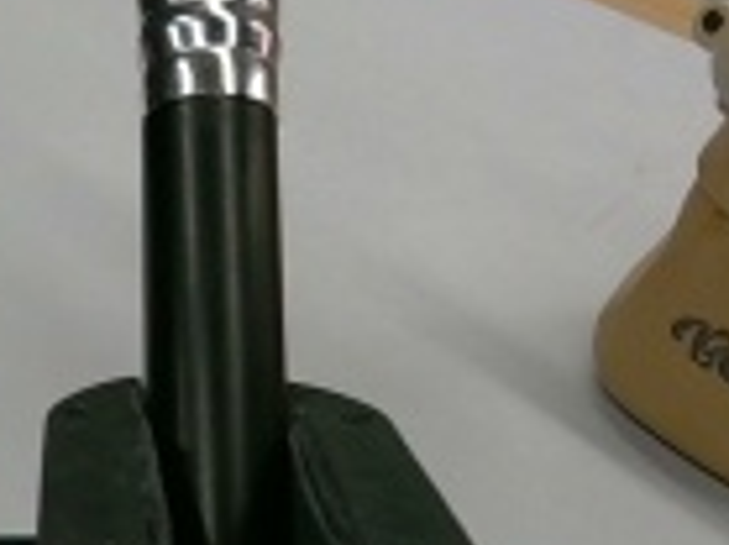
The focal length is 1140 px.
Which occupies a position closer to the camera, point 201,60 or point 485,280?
point 201,60

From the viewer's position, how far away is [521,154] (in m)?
0.397

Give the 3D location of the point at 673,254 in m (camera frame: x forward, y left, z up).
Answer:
(0.274, -0.066, 0.003)

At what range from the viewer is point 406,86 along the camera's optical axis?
0.426 meters

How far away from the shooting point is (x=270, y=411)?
83mm

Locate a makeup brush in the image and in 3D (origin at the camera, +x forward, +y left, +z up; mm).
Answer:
[207,175], at (83, 12, 7)

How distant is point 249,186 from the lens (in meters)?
0.084

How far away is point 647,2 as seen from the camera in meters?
0.566

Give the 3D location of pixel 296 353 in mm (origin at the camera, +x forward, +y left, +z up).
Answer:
(295, 18, -21)

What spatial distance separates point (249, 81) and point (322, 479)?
2.9 cm

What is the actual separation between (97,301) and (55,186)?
0.059 metres

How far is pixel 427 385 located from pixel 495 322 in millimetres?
35

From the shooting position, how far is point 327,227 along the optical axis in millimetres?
344

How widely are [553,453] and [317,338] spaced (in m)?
0.065

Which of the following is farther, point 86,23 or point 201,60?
point 86,23

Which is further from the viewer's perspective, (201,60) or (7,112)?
(7,112)

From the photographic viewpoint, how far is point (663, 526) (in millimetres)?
267

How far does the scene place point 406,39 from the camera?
45.8 cm
